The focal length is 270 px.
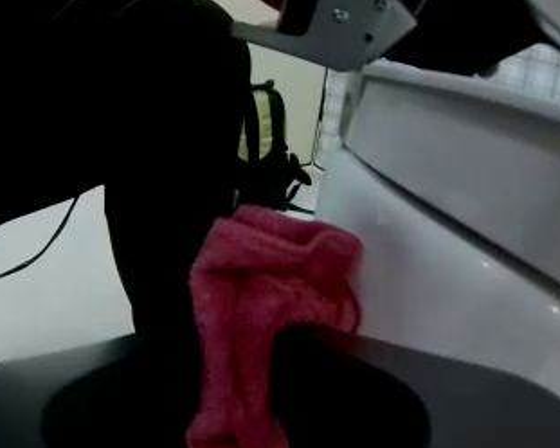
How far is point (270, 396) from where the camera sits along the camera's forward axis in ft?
0.306

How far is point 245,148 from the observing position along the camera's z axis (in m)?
0.681

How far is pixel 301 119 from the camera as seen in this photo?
1.053m

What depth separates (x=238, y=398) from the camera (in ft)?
0.301

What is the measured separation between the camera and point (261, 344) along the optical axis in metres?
0.091

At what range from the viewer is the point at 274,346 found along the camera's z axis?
0.092 meters

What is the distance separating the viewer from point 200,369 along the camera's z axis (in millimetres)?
92

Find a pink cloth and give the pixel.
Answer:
[265, 312]

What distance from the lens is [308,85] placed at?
0.991m

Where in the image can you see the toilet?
(508, 240)
